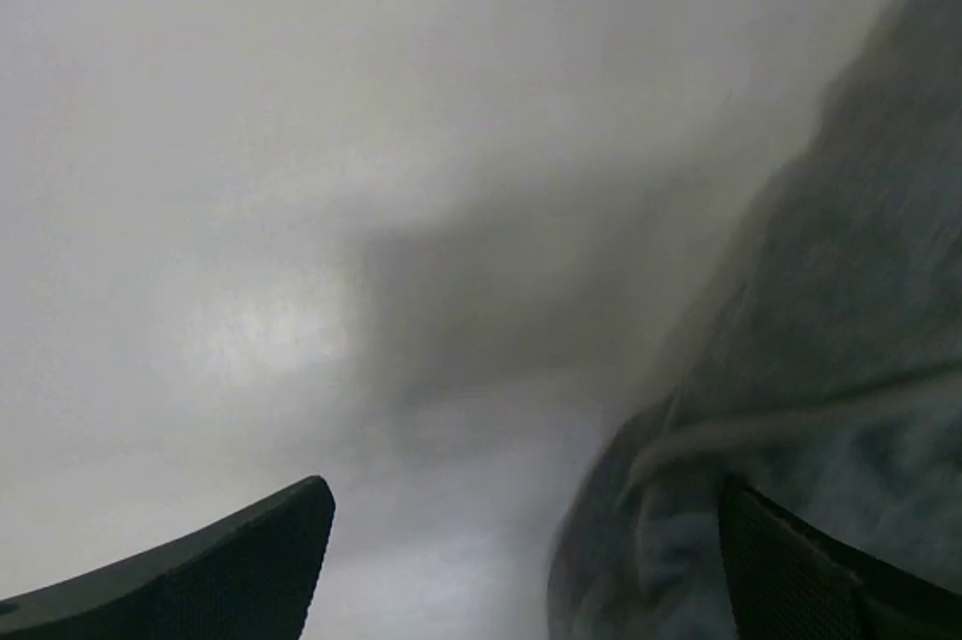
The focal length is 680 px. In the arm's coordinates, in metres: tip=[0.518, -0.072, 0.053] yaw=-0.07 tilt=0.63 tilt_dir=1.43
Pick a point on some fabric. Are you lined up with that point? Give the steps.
Fabric: at (926, 242)
Spot straight below the gripper: (519, 443)
Error right in the picture ≈ 0.083 m
Error up in the picture ≈ 0.055 m
Picture right, in the arm's axes = (cos(yaw), sin(yaw)) = (cos(-0.07), sin(-0.07)) = (0.998, -0.070)
Picture up, in the arm's axes = (-sin(yaw), cos(yaw)) = (0.070, 0.998)
Move = error right × picture right + error up × picture up = 0.083 × (0.998, -0.070) + 0.055 × (0.070, 0.998) = (0.087, 0.049) m
Goal = tip + move = (0.518, -0.072) + (0.087, 0.049) = (0.605, -0.023) m
Distance to move = √(0.087² + 0.049²) = 0.100 m
Lined up (within 0.02 m)? 0.100 ≥ 0.02, so no
